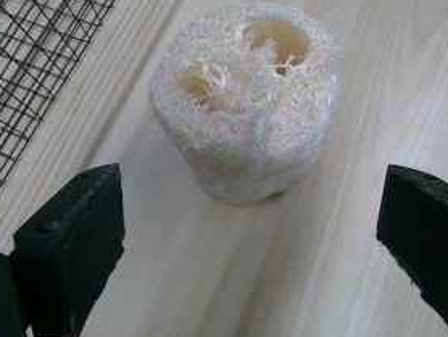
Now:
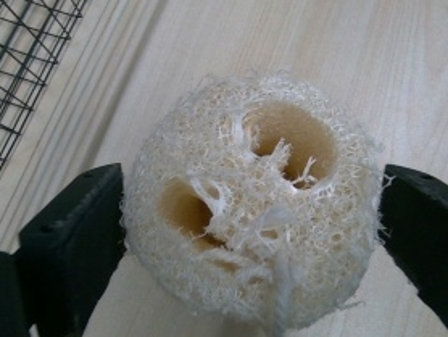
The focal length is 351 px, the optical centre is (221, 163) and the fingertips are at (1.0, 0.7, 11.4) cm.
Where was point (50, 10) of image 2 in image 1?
[89, 1]
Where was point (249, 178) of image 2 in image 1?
[244, 63]
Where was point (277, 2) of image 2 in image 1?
out of view
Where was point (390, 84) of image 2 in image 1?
[380, 51]
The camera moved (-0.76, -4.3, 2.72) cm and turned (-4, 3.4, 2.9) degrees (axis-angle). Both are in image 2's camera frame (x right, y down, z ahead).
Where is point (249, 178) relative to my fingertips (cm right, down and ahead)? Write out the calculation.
Same point in image 1: (244, 63)
Lens distortion: small
Without the rotation = (244, 63) rotated by (4, -3.4, -2.9) degrees = (218, 36)
Disparity in y = 36 - 178 = -142 px
Pixels from centre = 36 - 163 = -127 px
Depth = (focal length · move down - pixels from centre · move ahead) / disparity = (351 · (-4.3) - (-127) · 2.72) / (-142) = (-1509.3 - (-345.44)) / (-142) = -1163.86 / (-142) = 8.2 cm
Right of the camera = (x - centre x) · depth / focal length = (249 - 221) · 8.2 / 351 = 0.7 cm
Down from the camera = (y - centre y) · depth / focal length = (178 - 163) · 8.2 / 351 = 0.4 cm
From the fingertips = (right, down, depth) - fingertips = (0.7, 0.4, 8.2) - (1.0, 0.7, 11.4) = (-0.3, -0.3, -3.2) cm
Is that point where the fingertips would close? maybe
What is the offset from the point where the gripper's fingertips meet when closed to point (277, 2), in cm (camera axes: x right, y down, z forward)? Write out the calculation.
Same point in image 1: out of view, so can't triangulate
Depth by eye ≈ 17.8 cm
Right of the camera = (x - centre x) · depth / focal length = (277 - 221) · 17.8 / 351 = 2.8 cm
Down from the camera = (y - centre y) · depth / focal length = (2 - 163) · 17.8 / 351 = -8.2 cm
From the fingertips = (right, down, depth) - fingertips = (2.8, -8.2, 17.8) - (1.0, 0.7, 11.4) = (1.8, -8.9, 6.4) cm
Is that point where the fingertips would close? no
